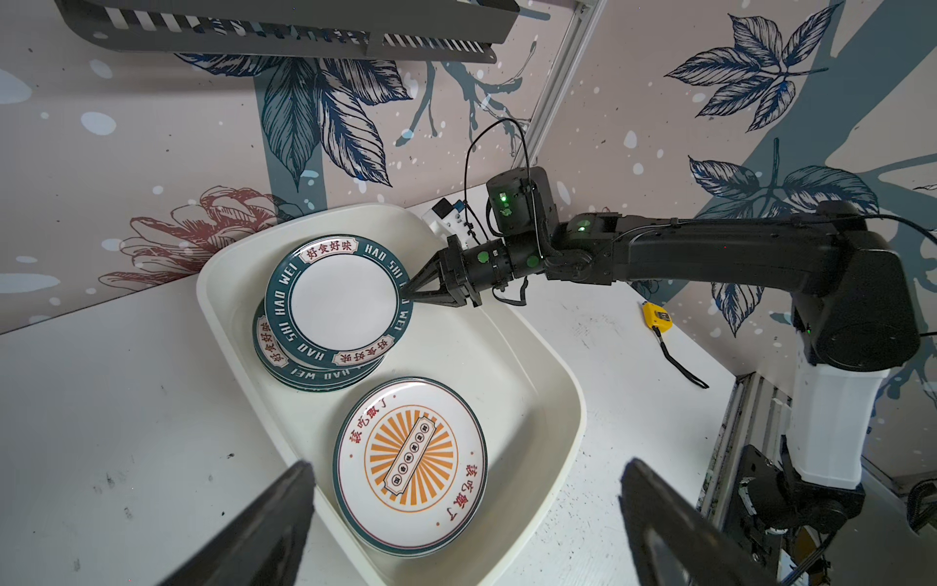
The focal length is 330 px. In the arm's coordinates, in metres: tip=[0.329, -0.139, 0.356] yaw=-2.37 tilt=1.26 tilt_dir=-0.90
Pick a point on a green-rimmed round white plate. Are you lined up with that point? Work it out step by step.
Green-rimmed round white plate: pixel (344, 299)
Spot straight below the gripper: below the picture
Error right in the picture: about -0.098 m
Error up in the picture: about 0.281 m
Picture right, in the arm's axes = (cos(yaw), sin(yaw)) = (cos(-2.37), sin(-2.37)) = (-0.717, -0.697)
Picture up, in the arm's axes = (-sin(yaw), cos(yaw)) = (0.697, -0.717)
Move = error right * picture right + error up * picture up = -0.098 * (-0.717, -0.697) + 0.281 * (0.697, -0.717) = (0.266, -0.133) m
Target = tip + move = (0.329, -0.139) + (0.266, -0.133) = (0.595, -0.272) m
Distance to move = sqrt(0.266^2 + (-0.133)^2) = 0.297 m
Lined up (within 0.02 m)? 0.297 >= 0.02, so no
